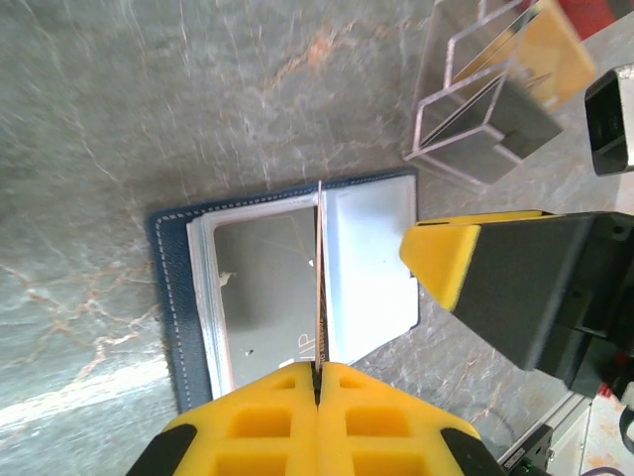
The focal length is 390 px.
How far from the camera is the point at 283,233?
0.554 feet

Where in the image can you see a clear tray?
(466, 109)

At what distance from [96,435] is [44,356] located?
38 mm

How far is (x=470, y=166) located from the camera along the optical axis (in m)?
0.243

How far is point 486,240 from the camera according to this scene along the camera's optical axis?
0.143m

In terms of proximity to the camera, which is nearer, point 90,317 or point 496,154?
point 90,317

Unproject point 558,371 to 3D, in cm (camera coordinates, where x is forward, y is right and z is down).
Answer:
(14.1, 9.0, 4.8)

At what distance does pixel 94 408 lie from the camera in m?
0.141

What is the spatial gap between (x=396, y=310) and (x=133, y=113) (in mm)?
170

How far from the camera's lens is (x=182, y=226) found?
146 mm

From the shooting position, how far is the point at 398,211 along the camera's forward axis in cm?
21.9

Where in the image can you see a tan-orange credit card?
(319, 268)

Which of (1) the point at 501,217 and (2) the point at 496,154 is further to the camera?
(2) the point at 496,154

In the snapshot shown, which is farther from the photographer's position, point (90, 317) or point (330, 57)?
point (330, 57)

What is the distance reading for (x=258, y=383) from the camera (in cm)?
8.0

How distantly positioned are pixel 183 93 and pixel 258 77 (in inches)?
1.32

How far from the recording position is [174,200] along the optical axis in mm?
147

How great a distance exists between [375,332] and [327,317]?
42 mm

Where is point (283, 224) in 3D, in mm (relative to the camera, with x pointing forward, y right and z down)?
(168, -12, -6)
